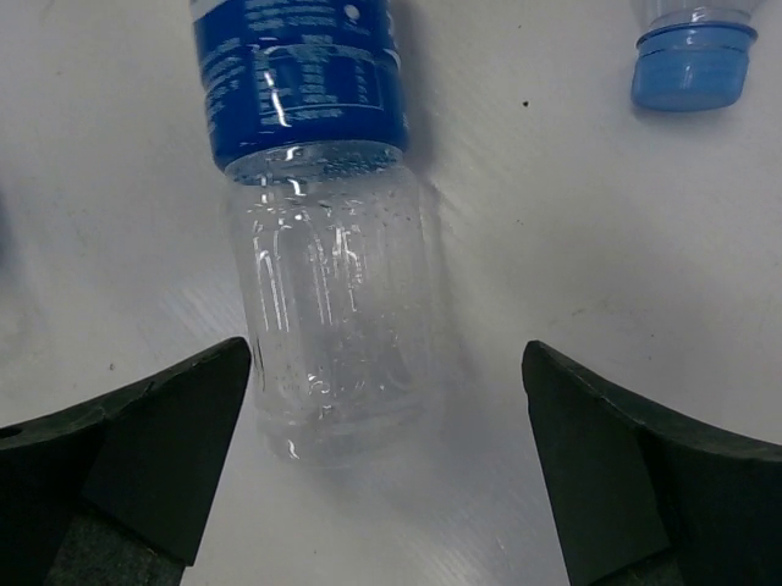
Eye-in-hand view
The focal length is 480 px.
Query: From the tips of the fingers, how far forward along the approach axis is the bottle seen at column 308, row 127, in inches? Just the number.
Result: 1.4
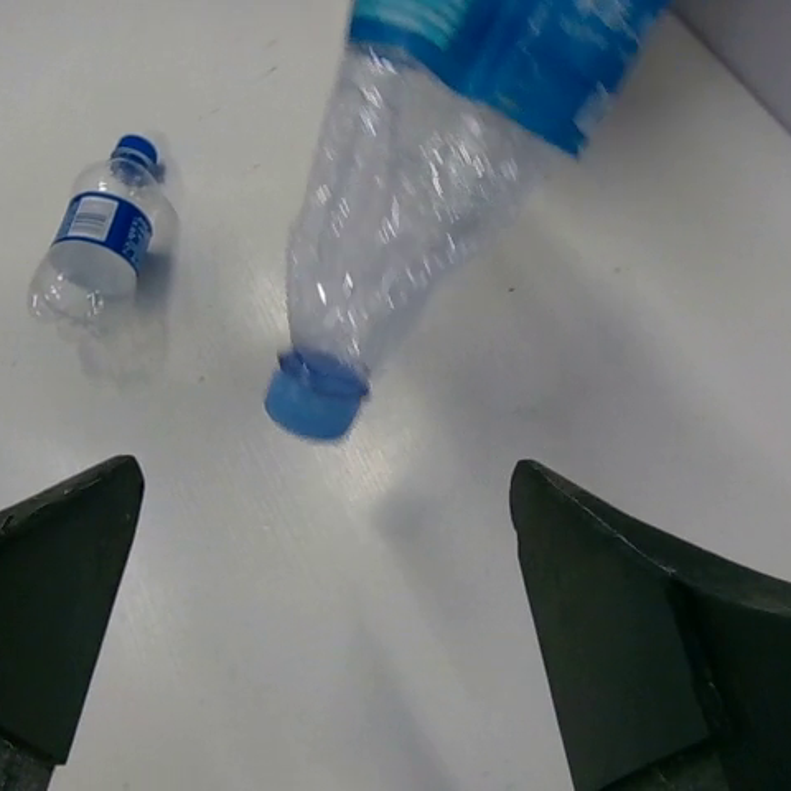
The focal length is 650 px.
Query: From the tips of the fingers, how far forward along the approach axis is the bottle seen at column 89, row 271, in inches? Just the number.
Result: 9.3
